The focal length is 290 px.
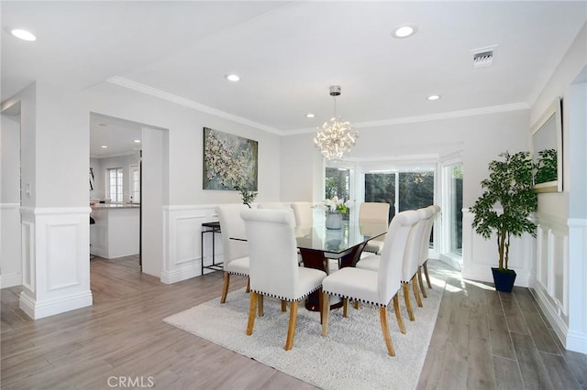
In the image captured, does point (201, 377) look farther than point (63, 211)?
No

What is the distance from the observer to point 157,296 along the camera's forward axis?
3.35m

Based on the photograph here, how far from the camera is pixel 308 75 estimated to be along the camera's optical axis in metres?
3.06

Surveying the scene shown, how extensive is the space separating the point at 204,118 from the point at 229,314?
280cm

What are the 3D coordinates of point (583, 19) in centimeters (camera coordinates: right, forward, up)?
(201, 203, 122)

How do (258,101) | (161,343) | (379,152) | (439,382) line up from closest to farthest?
1. (439,382)
2. (161,343)
3. (258,101)
4. (379,152)

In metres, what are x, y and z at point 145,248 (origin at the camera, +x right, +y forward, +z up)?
(-2.16, 4.28, -0.78)

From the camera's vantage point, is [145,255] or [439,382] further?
[145,255]

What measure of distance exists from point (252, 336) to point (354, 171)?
418cm

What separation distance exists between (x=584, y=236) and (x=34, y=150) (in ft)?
15.4

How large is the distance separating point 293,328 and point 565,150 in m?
2.63

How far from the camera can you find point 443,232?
5168 millimetres

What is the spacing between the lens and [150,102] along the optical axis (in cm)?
361

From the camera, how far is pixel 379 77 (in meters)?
3.10

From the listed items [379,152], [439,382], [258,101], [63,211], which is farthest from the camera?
[379,152]

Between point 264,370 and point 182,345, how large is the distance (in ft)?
2.38

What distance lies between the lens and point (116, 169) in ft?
31.0

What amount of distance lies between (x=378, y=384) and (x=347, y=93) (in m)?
3.04

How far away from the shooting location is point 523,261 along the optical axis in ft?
12.7

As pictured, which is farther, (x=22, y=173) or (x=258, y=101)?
(x=258, y=101)

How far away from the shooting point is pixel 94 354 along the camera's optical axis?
2123 millimetres

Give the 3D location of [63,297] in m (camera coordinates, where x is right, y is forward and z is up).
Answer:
(-2.25, 2.87, -1.01)

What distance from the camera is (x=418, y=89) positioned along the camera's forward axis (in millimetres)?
3438
